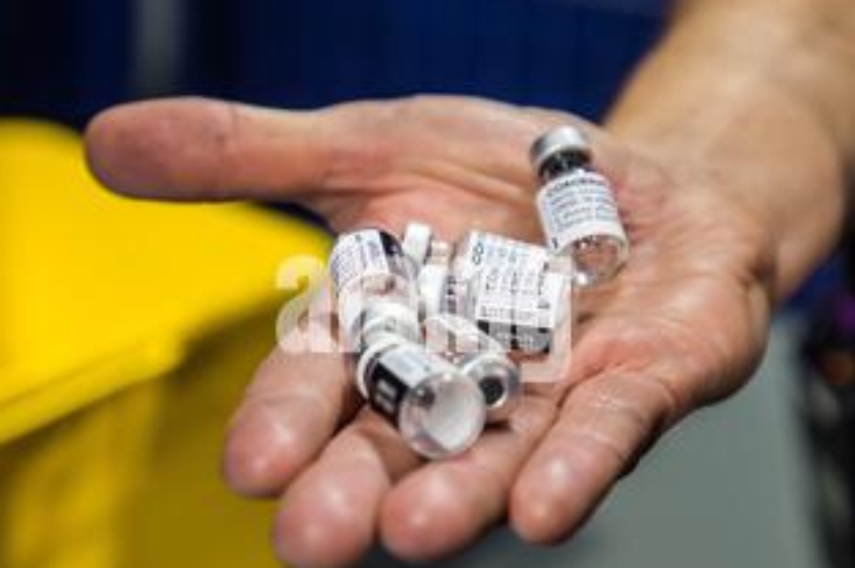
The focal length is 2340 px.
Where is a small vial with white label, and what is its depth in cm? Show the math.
Position in the image: (577, 206)
Opposite edges: (553, 129), (602, 282)
Apparent span = √((602 - 553)² + (282 - 129)²) = 161 px
Real span ≈ 3.4 cm
Depth = focal length · real span / apparent span = 2340 · 3.4 / 161 = 49.4 cm
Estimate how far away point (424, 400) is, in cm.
45.1
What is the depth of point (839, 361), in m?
0.64
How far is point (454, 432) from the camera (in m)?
0.45
